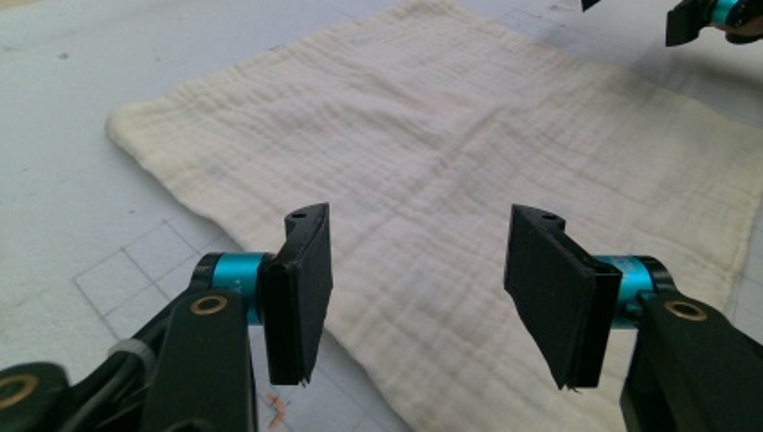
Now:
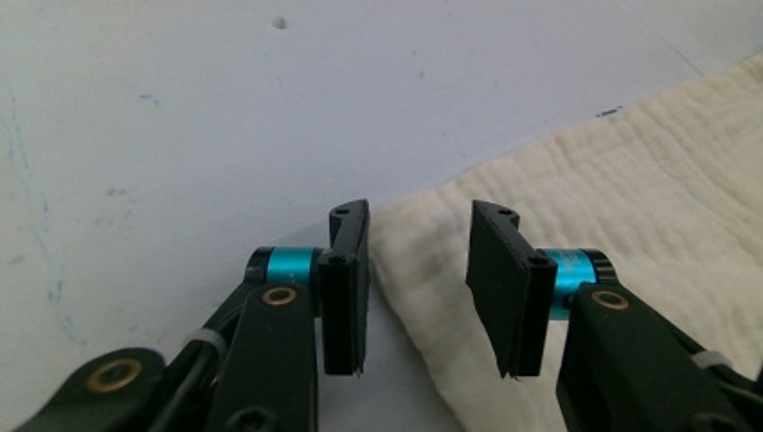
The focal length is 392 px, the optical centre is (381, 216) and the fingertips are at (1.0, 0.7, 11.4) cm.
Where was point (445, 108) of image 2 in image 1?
[171, 71]
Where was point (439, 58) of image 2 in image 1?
[171, 49]
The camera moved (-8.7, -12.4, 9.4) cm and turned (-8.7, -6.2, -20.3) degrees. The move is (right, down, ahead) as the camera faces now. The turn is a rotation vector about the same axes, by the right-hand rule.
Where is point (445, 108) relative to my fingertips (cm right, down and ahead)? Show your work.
In image 1: (171, 71)
Lens distortion: small
With the camera's turn undone = (171, 71) rotated by (8.7, 6.2, 20.3) degrees = (282, -53)
Shift in x = 282 - 445 = -163 px
Pixels from centre = 282 - 381 = -99 px
Depth = (focal length * move right - pixels from centre * move ahead) / shift = (392 * (-8.7) - (-99) * 9.4) / (-163) = (-3410.4 - (-930.6)) / (-163) = -2479.8 / (-163) = 15.2 cm
Right of the camera = (x - centre x) * depth / focal length = (445 - 381) * 15.2 / 392 = 2.5 cm
Down from the camera = (y - centre y) * depth / focal length = (108 - 216) * 15.2 / 392 = -4.2 cm
Offset = (right, down, depth) - fingertips = (2.5, -4.2, 15.2) - (1.0, 0.7, 11.4) = (1.5, -4.9, 3.8) cm
Would closing now pinch that exact spot? no
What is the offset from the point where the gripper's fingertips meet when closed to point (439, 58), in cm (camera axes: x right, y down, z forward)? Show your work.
In image 1: (171, 49)
Lens distortion: small
With the camera's turn undone = (171, 49) rotated by (8.7, 6.2, 20.3) degrees = (289, -77)
Shift in x = 289 - 439 = -150 px
Pixels from centre = 289 - 381 = -92 px
Depth = (focal length * move right - pixels from centre * move ahead) / shift = (392 * (-8.7) - (-92) * 9.4) / (-150) = (-3410.4 - (-864.8)) / (-150) = -2545.6 / (-150) = 17.0 cm
Right of the camera = (x - centre x) * depth / focal length = (439 - 381) * 17.0 / 392 = 2.5 cm
Down from the camera = (y - centre y) * depth / focal length = (58 - 216) * 17.0 / 392 = -6.9 cm
Offset = (right, down, depth) - fingertips = (2.5, -6.9, 17.0) - (1.0, 0.7, 11.4) = (1.5, -7.6, 5.6) cm
Would closing now pinch that exact spot? no
